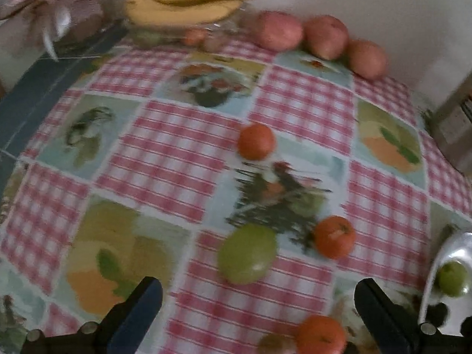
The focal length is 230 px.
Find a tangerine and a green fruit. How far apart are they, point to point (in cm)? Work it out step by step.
Tangerine: pixel (321, 334), depth ~ 14.5 cm
Green fruit: pixel (248, 260), depth ~ 15.7 cm
Difference in the image plane ~ 7.5 cm
Depth difference = 15.7 - 14.5 = 1.2 cm
Straight-line distance = sqrt(difference in the image plane**2 + depth difference**2) = sqrt(7.5**2 + 1.2**2) = 7.6 cm
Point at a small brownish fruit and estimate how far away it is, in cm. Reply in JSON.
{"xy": [272, 347], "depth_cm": 14.7}
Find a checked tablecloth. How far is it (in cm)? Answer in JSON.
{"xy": [184, 156], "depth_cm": 21.5}
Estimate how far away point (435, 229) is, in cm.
22.5
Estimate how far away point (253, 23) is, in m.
0.27
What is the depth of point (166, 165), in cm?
20.9
